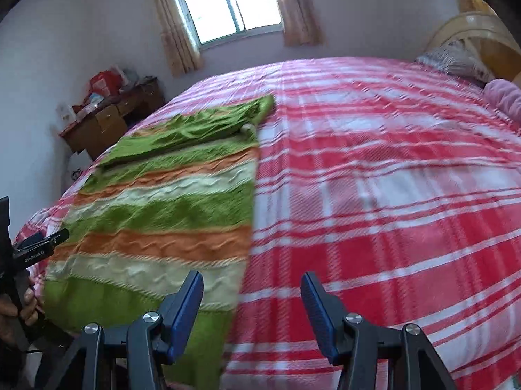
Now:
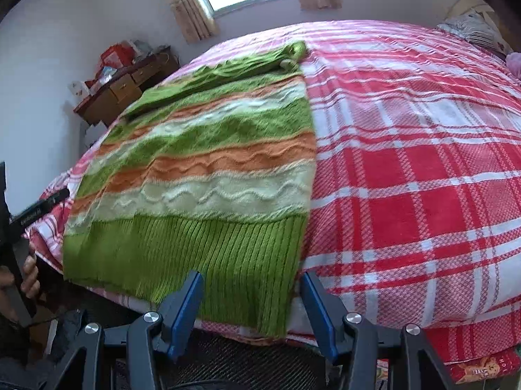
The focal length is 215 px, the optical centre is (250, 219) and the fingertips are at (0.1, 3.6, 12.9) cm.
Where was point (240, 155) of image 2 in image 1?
[187, 242]
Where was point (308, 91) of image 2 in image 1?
[258, 169]
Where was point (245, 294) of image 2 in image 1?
[186, 365]
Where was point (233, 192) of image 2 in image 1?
[178, 280]
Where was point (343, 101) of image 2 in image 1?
[286, 187]
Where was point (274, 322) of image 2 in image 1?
[207, 388]
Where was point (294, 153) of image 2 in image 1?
[230, 249]
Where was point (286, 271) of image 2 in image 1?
[213, 354]
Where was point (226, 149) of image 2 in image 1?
[177, 233]
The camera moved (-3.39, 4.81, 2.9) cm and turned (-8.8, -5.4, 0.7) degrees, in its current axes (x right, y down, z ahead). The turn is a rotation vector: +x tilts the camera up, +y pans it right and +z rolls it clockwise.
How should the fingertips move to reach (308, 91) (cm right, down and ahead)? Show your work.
Same point in image 1: (258, 169)
Lens distortion: too large to triangulate
Depth ≈ 20.5 cm
Right of the camera ≈ 6.5 cm
Down from the camera ≈ -14.6 cm
From the fingertips = (right, down, depth) − fingertips = (6.5, -14.6, 20.5) − (0.1, 3.6, 12.9) = (6.4, -18.2, 7.6) cm
Between the fingers? no
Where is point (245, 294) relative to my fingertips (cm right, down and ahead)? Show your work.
Same point in image 1: (186, 365)
Lens distortion: too large to triangulate
Depth ≈ 13.4 cm
Right of the camera ≈ -0.3 cm
Down from the camera ≈ 4.9 cm
From the fingertips = (right, down, depth) − fingertips = (-0.3, 4.9, 13.4) − (0.1, 3.6, 12.9) = (-0.4, 1.3, 0.5) cm
Between the fingers? maybe
